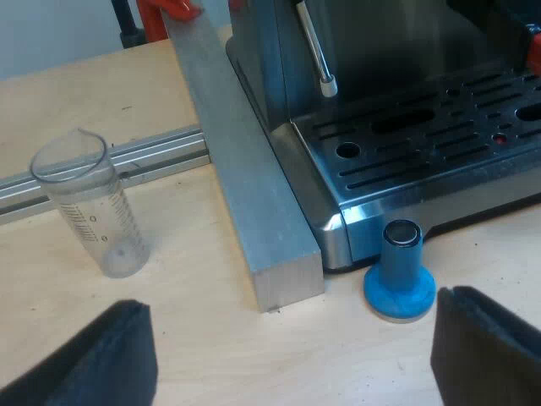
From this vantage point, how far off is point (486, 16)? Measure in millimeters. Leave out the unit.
267
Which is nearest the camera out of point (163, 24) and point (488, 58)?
point (488, 58)
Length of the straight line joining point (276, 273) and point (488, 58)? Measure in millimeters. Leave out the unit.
281
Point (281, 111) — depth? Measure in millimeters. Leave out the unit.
433
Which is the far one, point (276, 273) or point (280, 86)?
point (280, 86)
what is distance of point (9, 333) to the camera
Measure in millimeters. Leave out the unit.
392
